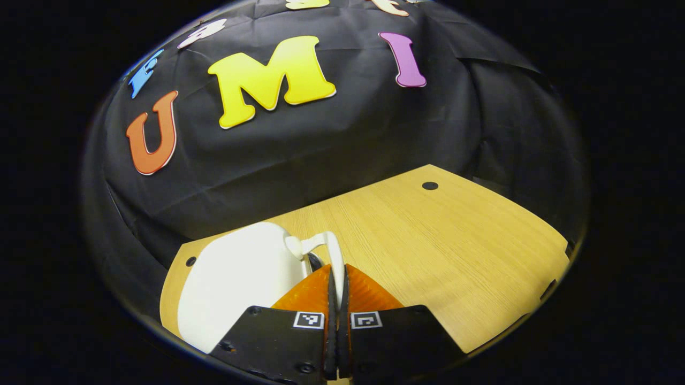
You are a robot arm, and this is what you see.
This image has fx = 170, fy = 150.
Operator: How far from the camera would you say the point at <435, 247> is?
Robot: Roughly 285 mm.
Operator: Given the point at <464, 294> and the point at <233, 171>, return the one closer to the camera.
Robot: The point at <464, 294>.
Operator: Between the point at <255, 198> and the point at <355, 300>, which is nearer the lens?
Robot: The point at <355, 300>.
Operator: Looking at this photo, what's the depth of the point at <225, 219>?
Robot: Roughly 455 mm.
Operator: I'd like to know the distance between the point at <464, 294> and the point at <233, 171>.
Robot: Roughly 613 mm.
